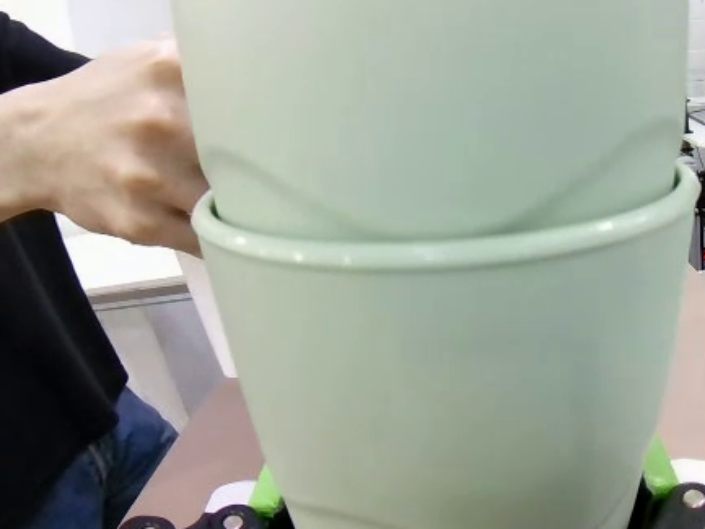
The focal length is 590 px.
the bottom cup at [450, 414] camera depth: 7.0 cm
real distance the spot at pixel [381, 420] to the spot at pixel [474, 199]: 3.1 cm
